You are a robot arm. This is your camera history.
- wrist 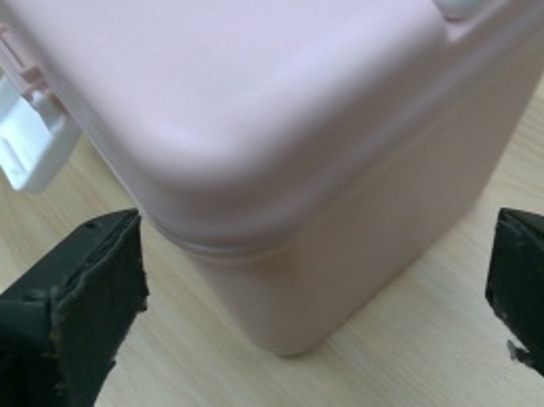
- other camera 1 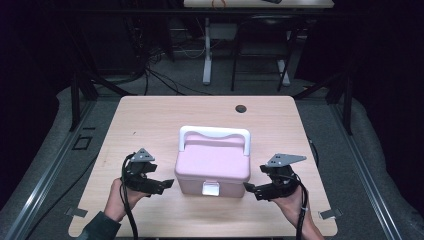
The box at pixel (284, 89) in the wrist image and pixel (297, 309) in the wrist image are 89 millimetres apart.
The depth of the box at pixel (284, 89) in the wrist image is 97 millimetres.
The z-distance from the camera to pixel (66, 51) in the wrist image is 116 millimetres.
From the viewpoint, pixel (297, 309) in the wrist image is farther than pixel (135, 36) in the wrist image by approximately 48 millimetres.
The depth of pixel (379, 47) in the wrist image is 103 millimetres.
